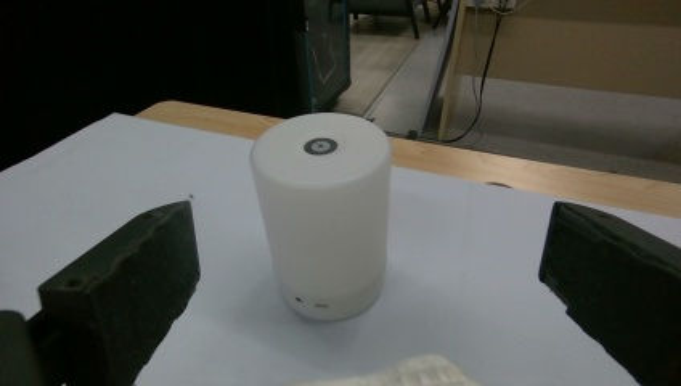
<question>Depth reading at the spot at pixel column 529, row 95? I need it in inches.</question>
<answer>82.7</answer>
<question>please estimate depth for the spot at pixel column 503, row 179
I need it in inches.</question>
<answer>15.4</answer>
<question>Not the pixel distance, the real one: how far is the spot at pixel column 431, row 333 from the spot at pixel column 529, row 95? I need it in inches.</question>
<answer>89.1</answer>
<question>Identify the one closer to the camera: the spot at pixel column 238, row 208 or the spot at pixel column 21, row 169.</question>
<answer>spot at pixel column 238, row 208</answer>
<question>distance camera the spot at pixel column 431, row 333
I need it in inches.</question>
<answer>9.4</answer>
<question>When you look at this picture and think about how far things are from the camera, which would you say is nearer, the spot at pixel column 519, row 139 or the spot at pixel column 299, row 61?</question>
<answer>spot at pixel column 299, row 61</answer>
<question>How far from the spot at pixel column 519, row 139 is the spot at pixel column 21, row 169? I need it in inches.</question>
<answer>72.8</answer>
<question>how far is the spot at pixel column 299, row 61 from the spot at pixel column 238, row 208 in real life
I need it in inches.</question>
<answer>49.1</answer>
